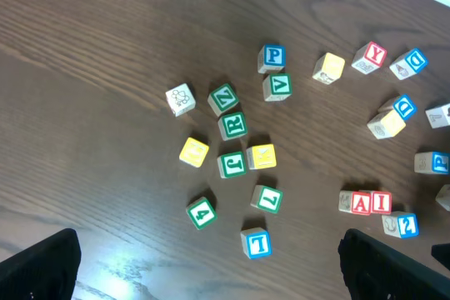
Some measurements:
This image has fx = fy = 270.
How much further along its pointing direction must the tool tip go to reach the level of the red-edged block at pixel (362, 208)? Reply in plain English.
It's 22.6 cm.

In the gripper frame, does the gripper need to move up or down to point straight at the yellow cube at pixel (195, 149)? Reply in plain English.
Go down.

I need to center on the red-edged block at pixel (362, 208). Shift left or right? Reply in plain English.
Right for the red-edged block at pixel (362, 208).

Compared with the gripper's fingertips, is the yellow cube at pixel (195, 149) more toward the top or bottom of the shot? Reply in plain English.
The yellow cube at pixel (195, 149) is closer to the top edge than the gripper's fingertips.

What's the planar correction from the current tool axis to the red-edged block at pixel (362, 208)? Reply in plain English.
It's 21.2 cm right and 16.3 cm down.

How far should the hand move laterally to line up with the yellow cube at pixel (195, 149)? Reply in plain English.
1.6 cm left.

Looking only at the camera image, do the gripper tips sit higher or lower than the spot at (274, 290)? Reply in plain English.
In the camera image, the gripper tips appear higher than the spot at (274, 290).

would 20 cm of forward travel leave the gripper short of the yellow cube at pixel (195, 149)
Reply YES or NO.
YES

